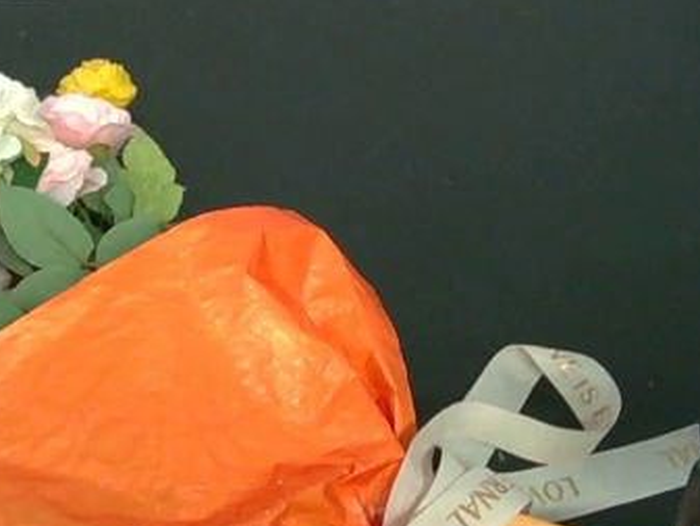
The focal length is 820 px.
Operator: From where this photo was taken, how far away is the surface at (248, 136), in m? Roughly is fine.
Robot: 0.53 m
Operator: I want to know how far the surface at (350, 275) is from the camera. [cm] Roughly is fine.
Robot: 36 cm
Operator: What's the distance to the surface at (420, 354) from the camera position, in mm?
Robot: 426 mm
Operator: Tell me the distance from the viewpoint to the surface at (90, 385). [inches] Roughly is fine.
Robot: 12 in
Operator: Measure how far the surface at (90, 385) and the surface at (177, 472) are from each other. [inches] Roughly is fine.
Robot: 2 in
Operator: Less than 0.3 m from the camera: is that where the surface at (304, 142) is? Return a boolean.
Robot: False
